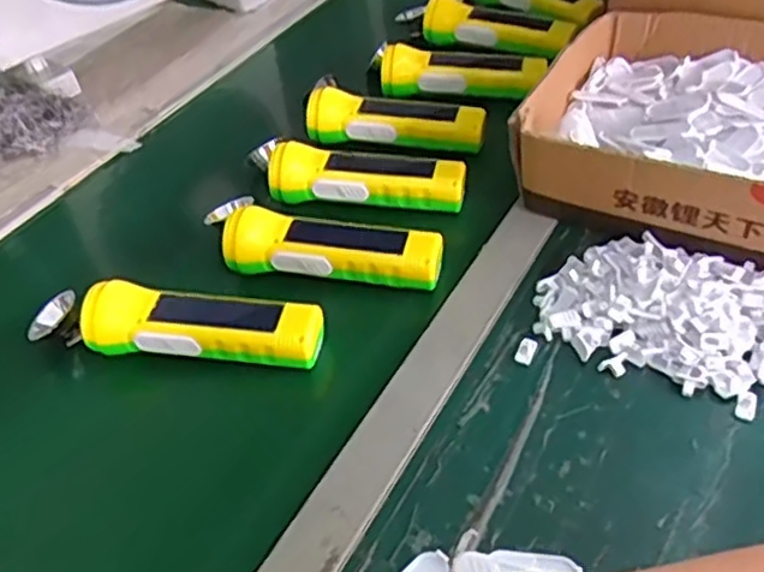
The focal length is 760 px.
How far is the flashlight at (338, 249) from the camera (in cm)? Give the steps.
Endpoints: (203, 222), (443, 245)
Physical size ~ 18.6 cm
Size in pixels = sqrt((443 - 203)**2 + (245 - 222)**2) = 241 px
Depth = focal length * physical size / size in pixels = 760 * 18.6 / 241 = 58.7 cm
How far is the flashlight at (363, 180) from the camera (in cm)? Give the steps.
Endpoints: (265, 170), (465, 187)
Physical size ~ 17.2 cm
Size in pixels = sqrt((465 - 265)**2 + (187 - 170)**2) = 201 px
Depth = focal length * physical size / size in pixels = 760 * 17.2 / 201 = 65.0 cm
